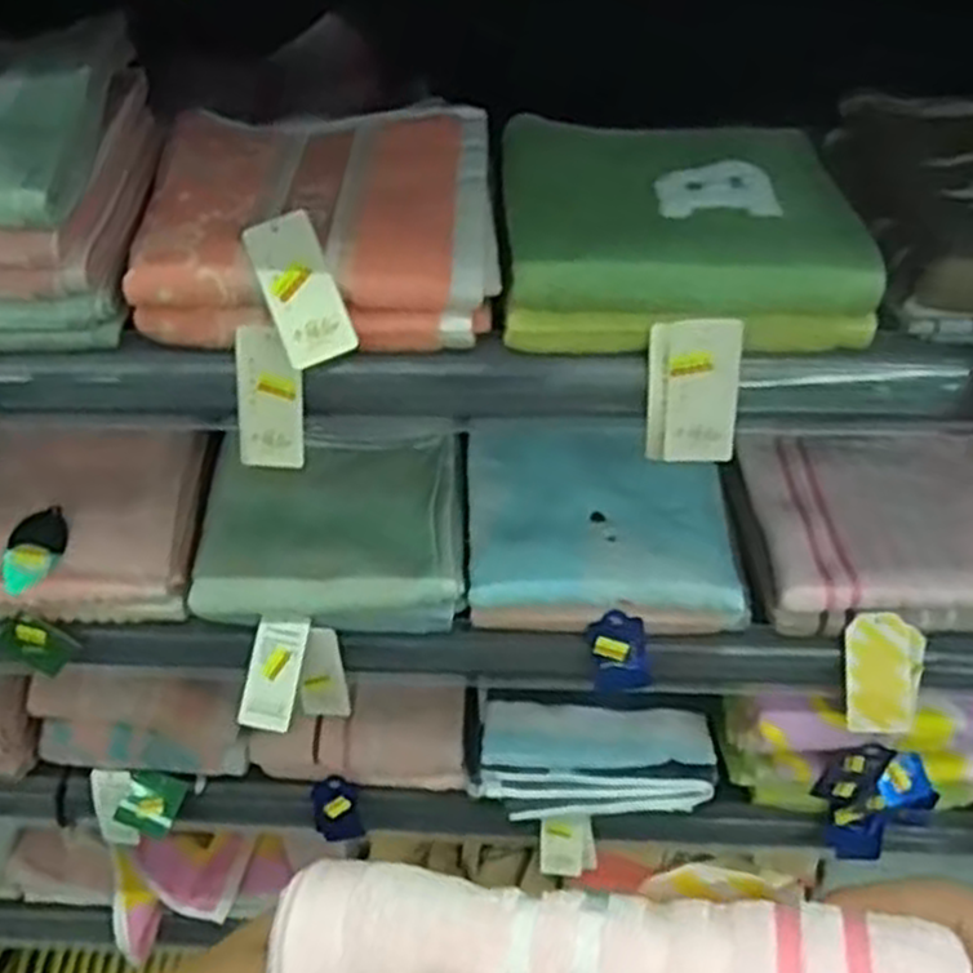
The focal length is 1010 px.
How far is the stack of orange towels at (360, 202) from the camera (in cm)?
57.4
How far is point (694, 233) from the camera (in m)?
0.529
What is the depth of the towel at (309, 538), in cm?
74.4
